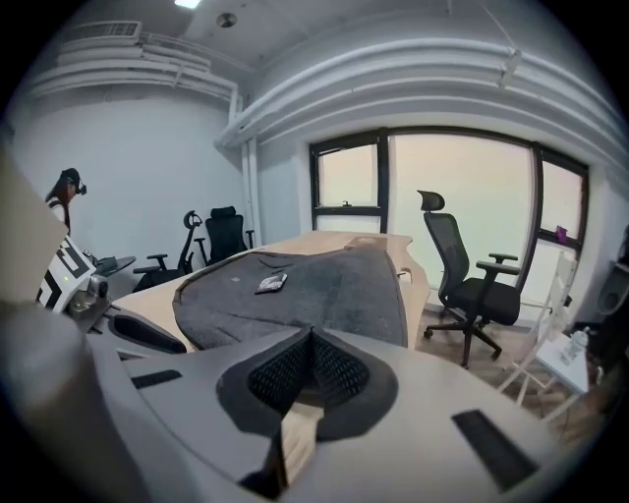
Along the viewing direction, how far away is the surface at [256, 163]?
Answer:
1.677 meters
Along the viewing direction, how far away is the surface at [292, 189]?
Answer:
1.653 meters
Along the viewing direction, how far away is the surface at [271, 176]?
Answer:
1.760 meters
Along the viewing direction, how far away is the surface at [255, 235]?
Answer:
1.971 meters
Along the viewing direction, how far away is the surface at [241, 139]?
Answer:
1.524 meters
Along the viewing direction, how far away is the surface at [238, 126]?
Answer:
1.230 meters
